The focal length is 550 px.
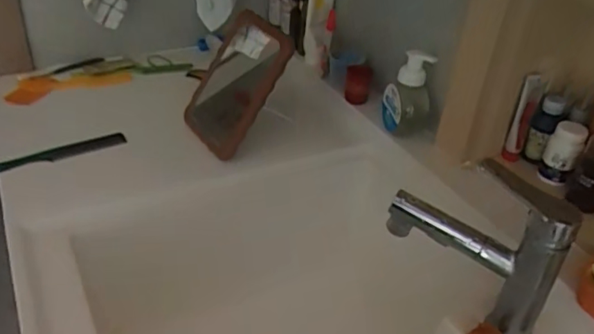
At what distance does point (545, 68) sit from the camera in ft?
2.48

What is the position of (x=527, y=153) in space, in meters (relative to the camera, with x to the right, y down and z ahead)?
(0.334, -0.020, 0.796)

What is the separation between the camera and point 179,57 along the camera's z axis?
1139mm

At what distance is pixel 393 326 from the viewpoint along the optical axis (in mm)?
827

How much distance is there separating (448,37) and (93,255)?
22.38 inches

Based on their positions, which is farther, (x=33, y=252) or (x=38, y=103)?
(x=38, y=103)

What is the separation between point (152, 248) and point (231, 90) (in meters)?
0.64

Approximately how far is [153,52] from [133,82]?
107mm

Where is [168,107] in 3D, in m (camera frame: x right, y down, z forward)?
(-0.240, -0.112, 1.024)

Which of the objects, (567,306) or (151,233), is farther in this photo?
(151,233)

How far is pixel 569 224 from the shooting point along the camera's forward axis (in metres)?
0.52

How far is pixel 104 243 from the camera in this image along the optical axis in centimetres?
73.1

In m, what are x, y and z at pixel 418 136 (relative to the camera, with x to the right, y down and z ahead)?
(0.189, -0.047, 0.853)

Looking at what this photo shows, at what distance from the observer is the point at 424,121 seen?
844 mm

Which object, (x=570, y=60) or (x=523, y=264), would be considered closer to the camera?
(x=523, y=264)

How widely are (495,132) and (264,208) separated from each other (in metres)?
0.35

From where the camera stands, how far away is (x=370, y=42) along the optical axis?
3.105ft

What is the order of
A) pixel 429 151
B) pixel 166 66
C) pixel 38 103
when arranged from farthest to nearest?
pixel 166 66 → pixel 38 103 → pixel 429 151

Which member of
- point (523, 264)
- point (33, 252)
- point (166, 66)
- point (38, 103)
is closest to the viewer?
point (523, 264)

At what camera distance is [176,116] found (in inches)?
40.18

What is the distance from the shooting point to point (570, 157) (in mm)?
727

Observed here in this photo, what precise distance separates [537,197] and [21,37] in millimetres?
963

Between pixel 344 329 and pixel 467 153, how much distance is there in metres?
0.32
